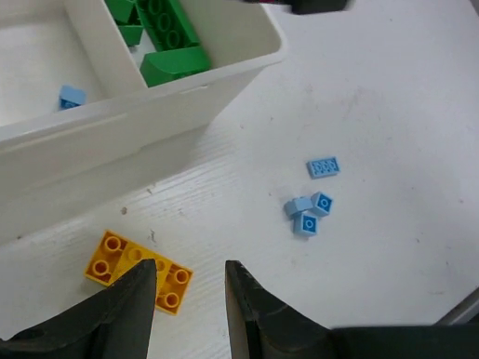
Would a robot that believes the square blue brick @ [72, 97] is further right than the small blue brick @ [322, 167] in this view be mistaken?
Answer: Yes.
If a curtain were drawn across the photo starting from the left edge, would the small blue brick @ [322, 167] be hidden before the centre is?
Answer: No.
